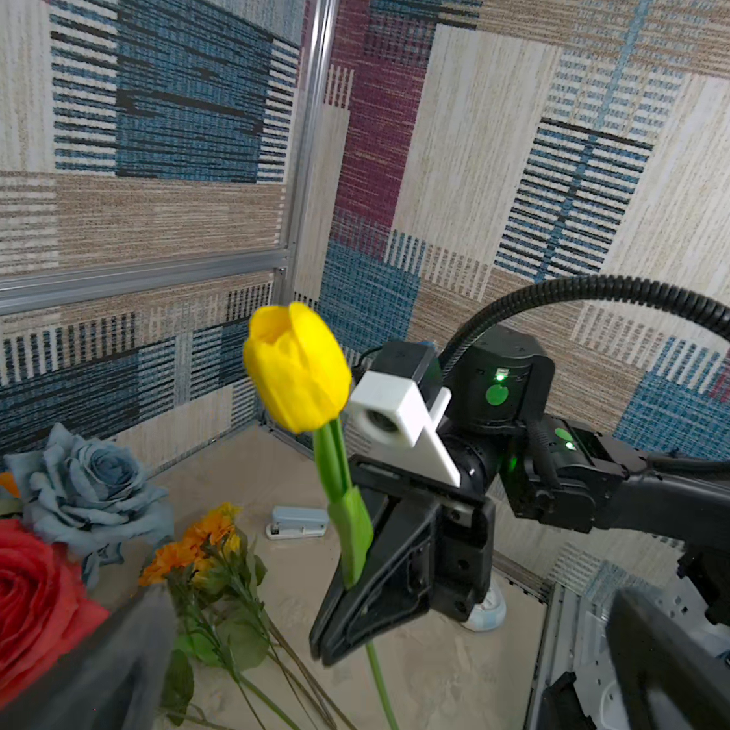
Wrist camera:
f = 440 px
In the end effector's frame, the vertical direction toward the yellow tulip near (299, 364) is up.
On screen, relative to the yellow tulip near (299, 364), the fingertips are lower.
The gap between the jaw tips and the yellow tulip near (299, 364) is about 7.8 cm.
